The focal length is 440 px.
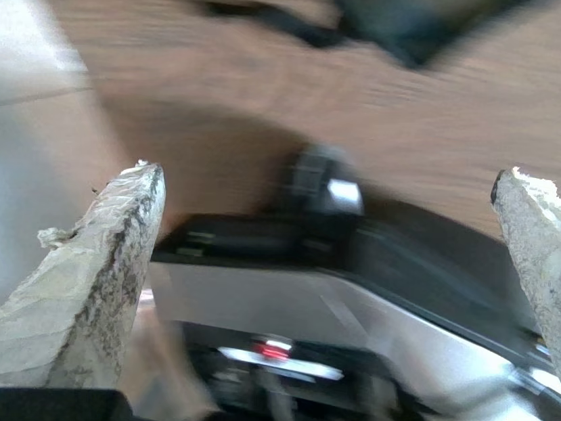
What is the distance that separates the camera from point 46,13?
64.8 centimetres

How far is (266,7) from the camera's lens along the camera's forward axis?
49.6 centimetres

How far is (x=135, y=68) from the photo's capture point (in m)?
0.633

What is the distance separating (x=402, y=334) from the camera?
353 millimetres

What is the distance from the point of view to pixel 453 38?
283 millimetres

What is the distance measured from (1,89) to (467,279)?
0.820m

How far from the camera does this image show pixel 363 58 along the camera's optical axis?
0.483 meters

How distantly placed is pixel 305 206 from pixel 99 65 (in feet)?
1.348

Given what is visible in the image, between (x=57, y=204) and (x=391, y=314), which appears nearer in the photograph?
(x=391, y=314)

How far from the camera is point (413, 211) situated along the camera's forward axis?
58.1cm

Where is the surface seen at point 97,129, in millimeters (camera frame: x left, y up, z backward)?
(308, 136, -742)

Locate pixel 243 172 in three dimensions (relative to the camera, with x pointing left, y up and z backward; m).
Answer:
(0.055, 0.057, -0.661)

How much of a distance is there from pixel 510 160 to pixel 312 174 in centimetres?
22.5

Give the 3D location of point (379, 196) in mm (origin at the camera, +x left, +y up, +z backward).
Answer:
(-133, 19, -584)

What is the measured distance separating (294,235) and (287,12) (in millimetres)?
259

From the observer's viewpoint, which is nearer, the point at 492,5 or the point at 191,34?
the point at 492,5

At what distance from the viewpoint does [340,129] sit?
1.797 feet

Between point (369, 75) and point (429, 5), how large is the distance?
0.711 feet

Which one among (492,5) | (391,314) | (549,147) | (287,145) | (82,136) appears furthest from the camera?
(82,136)

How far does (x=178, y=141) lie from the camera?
26.82 inches

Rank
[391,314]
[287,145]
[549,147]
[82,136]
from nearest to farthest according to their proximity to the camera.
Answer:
[391,314], [549,147], [287,145], [82,136]

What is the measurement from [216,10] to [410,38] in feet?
1.025

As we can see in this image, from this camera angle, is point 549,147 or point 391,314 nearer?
point 391,314
